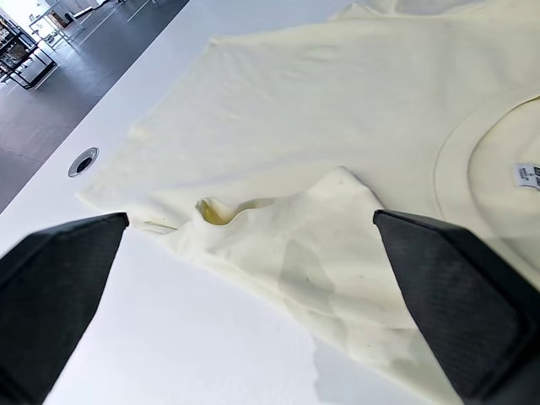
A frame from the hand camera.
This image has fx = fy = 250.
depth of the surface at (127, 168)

Maybe 14.7 inches.

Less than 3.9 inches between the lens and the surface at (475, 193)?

no

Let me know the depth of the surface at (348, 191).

It's 7.4 inches away.

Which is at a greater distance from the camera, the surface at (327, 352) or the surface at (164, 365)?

The surface at (164, 365), it's more distant.

